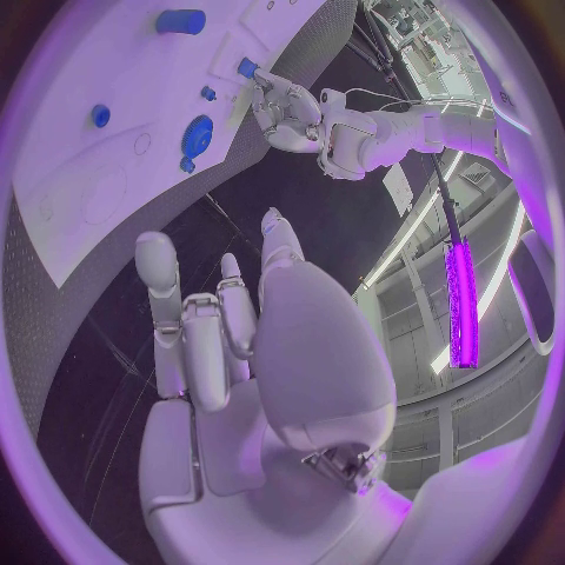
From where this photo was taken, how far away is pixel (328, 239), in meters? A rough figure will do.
1.01 m
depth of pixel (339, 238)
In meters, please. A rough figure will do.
1.01 m
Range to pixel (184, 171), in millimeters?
221 mm
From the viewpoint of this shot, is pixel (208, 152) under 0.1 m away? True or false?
false
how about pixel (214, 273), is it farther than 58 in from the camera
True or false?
false
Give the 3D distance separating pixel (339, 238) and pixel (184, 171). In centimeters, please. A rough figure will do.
98 cm
